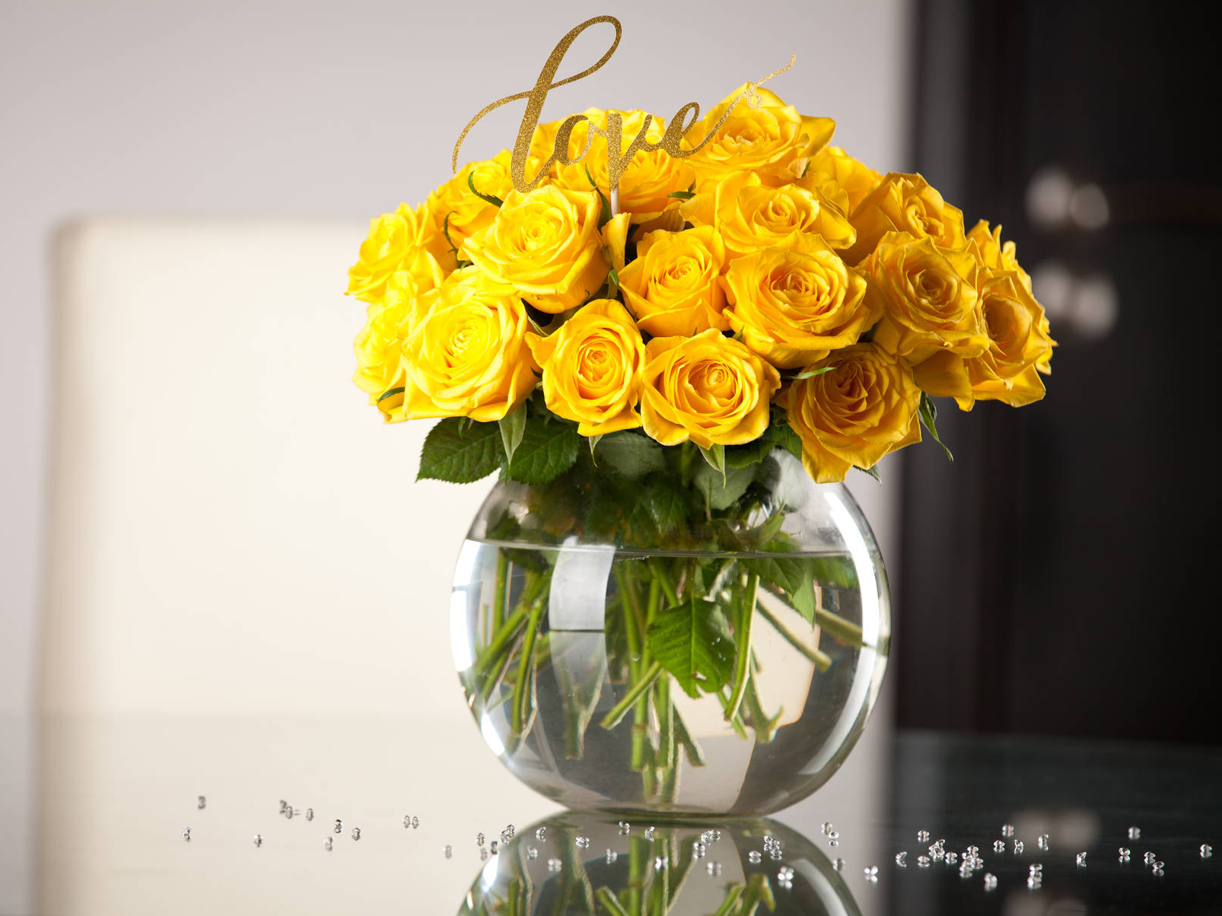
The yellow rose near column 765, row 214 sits 87 cm from the camera.
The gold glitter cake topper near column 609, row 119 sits 90 cm from the camera.
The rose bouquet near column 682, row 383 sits 85 cm from the camera.
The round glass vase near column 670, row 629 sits 88 cm from the camera.
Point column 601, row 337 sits 86 cm from the camera.
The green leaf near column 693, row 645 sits 88 cm from the camera.
